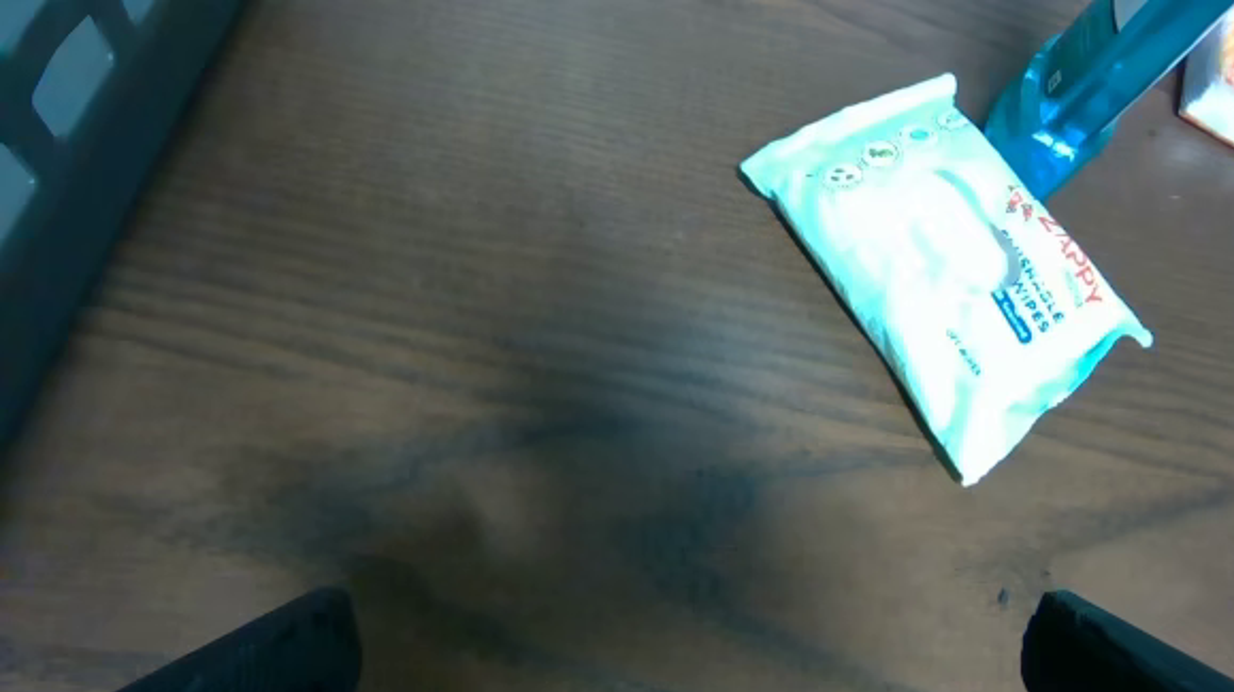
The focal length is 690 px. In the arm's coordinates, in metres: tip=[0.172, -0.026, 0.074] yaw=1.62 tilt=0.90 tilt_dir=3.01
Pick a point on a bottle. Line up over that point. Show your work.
Bottle: at (1130, 39)
Spot straight below the gripper: (602, 660)
Offset right in the picture ≈ 0.146 m
Offset up in the picture ≈ 0.180 m
Picture right, in the arm's axes = (cos(yaw), sin(yaw)) = (cos(1.62), sin(1.62)) = (-0.049, 0.999)
Picture up, in the arm's axes = (-sin(yaw), cos(yaw)) = (-0.999, -0.049)
Move = offset right × picture right + offset up × picture up = 0.146 × (-0.049, 0.999) + 0.180 × (-0.999, -0.049) = (-0.187, 0.137) m
Goal = tip + move = (0.172, -0.026) + (-0.187, 0.137) = (-0.015, 0.111) m
Distance to move = √((-0.187)² + 0.137²) = 0.232 m
Lined up to begin with (within 0.02 m)? 0.232 ≥ 0.02, so no
